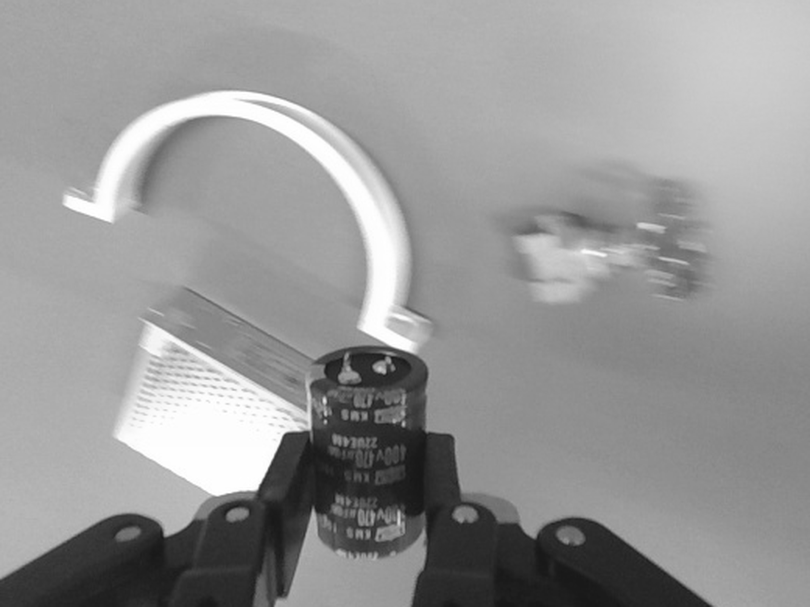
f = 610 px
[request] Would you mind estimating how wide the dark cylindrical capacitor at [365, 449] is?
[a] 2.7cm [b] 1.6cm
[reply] [a]
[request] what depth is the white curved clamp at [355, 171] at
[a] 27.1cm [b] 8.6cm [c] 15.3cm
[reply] [a]
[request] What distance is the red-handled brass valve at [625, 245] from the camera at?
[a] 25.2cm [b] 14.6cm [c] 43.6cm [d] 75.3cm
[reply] [a]
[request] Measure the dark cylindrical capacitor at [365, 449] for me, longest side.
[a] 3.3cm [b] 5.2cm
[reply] [b]
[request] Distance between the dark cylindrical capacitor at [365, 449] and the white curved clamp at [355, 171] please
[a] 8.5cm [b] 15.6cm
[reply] [b]
